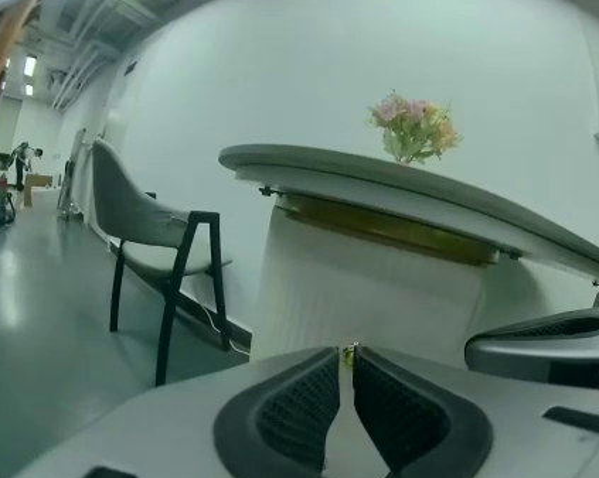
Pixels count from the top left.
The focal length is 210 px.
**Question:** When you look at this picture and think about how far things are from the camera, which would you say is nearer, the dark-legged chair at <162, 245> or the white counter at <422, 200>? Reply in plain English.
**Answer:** Looks like the white counter.

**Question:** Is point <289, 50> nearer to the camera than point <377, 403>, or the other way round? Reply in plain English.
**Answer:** Point <377, 403> is closer.

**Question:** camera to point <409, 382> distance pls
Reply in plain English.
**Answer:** It's about 61 millimetres away.

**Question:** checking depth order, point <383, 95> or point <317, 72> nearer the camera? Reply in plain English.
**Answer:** I'd say point <383, 95>.

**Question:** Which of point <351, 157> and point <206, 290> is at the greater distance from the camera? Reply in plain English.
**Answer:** The farther one is point <206, 290>.

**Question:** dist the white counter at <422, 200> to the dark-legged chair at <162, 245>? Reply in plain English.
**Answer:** Somewhere around 724 millimetres.

